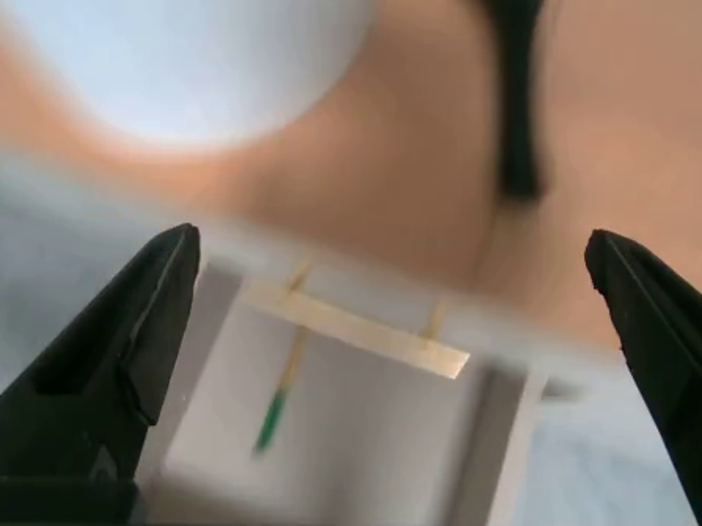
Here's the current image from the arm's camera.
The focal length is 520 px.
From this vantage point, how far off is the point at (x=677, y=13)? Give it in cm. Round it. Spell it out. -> twenty-nine centimetres
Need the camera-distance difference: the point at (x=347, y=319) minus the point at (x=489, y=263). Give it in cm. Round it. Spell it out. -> thirteen centimetres
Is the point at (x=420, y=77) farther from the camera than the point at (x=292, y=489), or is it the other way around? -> the point at (x=292, y=489)
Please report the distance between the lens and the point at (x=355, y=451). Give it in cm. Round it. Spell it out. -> sixty-one centimetres
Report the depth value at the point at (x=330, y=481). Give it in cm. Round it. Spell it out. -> sixty centimetres
